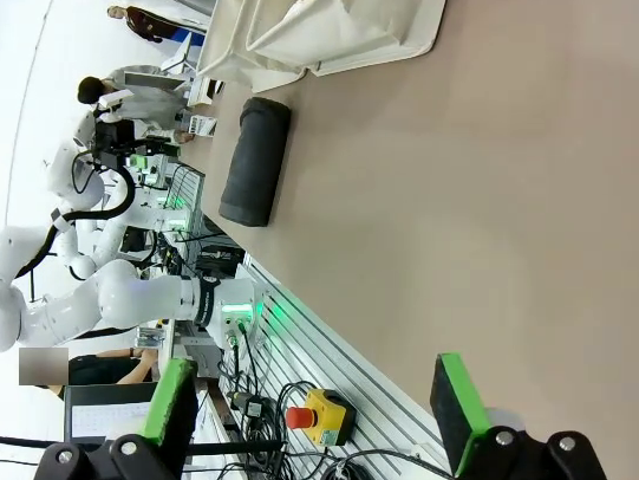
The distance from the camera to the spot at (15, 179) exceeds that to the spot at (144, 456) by 451.3 centimeters.
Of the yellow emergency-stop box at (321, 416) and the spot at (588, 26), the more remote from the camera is the yellow emergency-stop box at (321, 416).
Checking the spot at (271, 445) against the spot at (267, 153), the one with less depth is the spot at (267, 153).
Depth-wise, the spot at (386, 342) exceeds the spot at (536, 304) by 13.5 centimeters.
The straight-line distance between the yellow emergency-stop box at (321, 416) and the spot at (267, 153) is 43.7 centimeters.
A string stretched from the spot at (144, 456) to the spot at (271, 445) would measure 78.3 centimeters.
